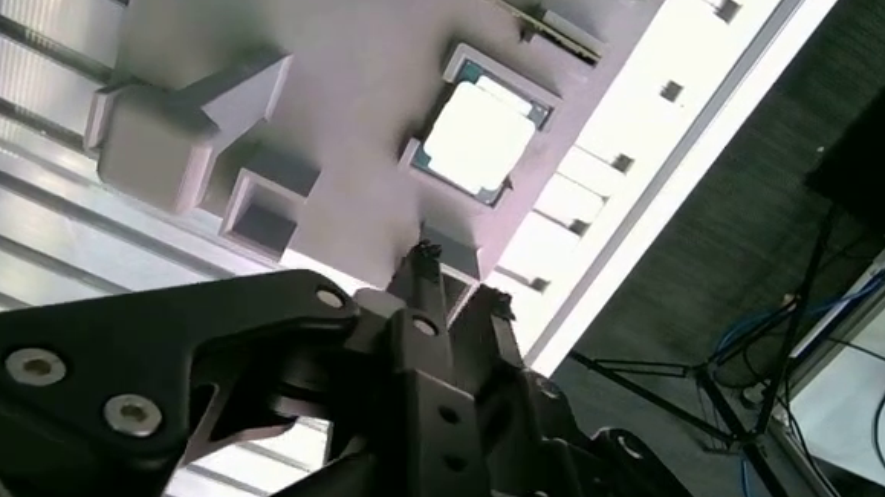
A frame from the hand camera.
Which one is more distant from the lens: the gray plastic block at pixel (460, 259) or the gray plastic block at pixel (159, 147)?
the gray plastic block at pixel (460, 259)
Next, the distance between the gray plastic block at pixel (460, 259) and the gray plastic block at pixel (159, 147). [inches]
6.8 inches
